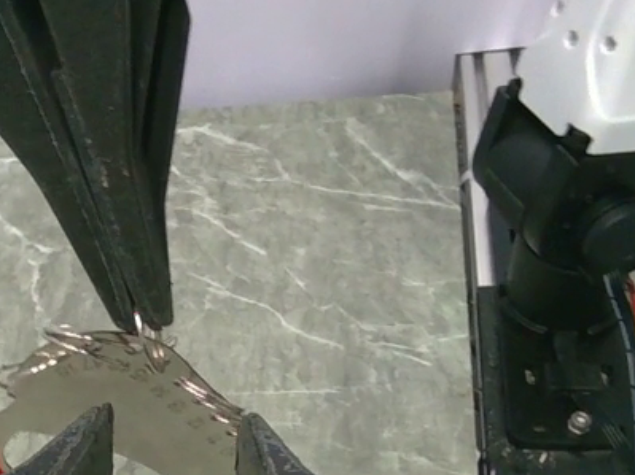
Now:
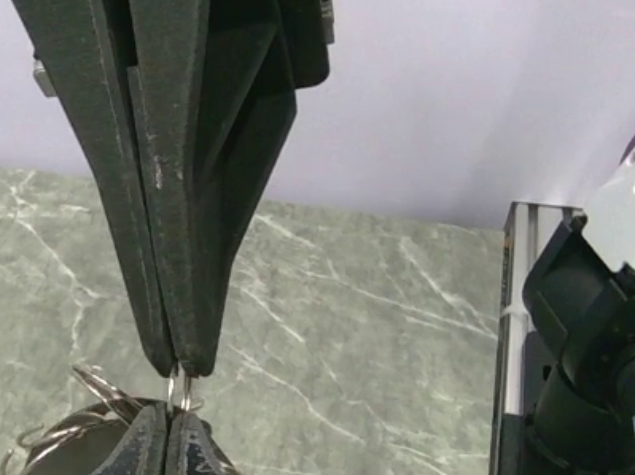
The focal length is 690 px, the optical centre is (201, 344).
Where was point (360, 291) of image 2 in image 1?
[313, 187]
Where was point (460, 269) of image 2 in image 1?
[412, 141]
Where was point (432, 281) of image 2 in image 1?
[385, 161]
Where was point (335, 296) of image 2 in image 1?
[288, 198]
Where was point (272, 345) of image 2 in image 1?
[235, 264]
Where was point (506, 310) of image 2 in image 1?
[465, 175]
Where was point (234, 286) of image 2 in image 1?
[185, 211]
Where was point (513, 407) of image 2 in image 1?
[485, 278]
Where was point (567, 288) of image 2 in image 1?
[516, 159]
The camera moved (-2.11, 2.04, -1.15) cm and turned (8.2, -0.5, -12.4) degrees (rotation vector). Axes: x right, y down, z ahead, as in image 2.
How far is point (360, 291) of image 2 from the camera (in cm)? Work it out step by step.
In image 1: (313, 187)
Lens distortion: small
Without the rotation = (313, 187) rotated by (-8.2, 0.5, 12.4) degrees = (337, 315)
Parallax in y = 315 - 291 = 24 px
Pixels from centre = 315 - 344 = -29 px
Depth = (focal length * move down - pixels from centre * move ahead) / parallax = (690 * 2.04 - (-29) * (-1.15)) / 24 = (1407.6 - 33.35) / 24 = 1374.25 / 24 = 57.3 cm
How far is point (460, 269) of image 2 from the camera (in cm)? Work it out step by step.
In image 1: (412, 141)
Lens distortion: small
Without the rotation = (412, 141) rotated by (-8.2, 0.5, 12.4) degrees = (440, 292)
Parallax in y = 292 - 269 = 23 px
Pixels from centre = 292 - 344 = -52 px
Depth = (focal length * move down - pixels from centre * move ahead) / parallax = (690 * 2.04 - (-52) * (-1.15)) / 23 = (1407.6 - 59.8) / 23 = 1347.8 / 23 = 58.6 cm
